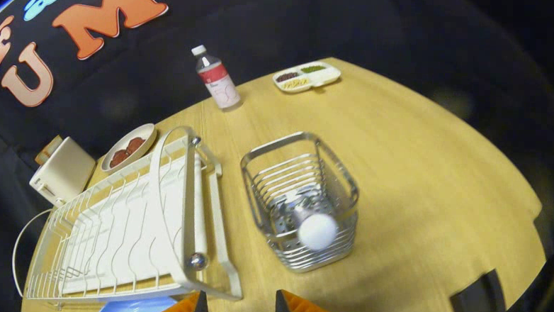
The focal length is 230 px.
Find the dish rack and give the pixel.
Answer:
(130, 227)

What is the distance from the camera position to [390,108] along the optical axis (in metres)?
0.36

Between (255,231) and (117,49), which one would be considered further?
(117,49)

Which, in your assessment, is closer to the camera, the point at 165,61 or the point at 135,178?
the point at 135,178

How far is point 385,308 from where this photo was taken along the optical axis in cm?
14.1

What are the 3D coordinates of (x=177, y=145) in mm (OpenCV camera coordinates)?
(-138, -22, 307)

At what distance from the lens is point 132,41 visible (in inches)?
20.00

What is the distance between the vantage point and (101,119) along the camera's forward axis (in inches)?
24.69

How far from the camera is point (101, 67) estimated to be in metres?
0.52

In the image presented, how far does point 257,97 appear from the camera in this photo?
20.23 inches

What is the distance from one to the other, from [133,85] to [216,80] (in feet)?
1.15

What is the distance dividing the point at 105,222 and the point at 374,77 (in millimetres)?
640

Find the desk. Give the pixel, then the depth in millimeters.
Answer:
(414, 171), 252 millimeters

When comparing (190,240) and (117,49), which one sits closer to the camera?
(190,240)

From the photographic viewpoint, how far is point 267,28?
0.58 metres

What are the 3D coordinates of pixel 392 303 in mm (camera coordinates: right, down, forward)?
(109, 133, 143)

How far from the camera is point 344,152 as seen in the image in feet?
1.00

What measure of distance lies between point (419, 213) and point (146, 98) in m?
0.75

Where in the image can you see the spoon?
[315, 229]

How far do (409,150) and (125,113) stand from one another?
0.77m
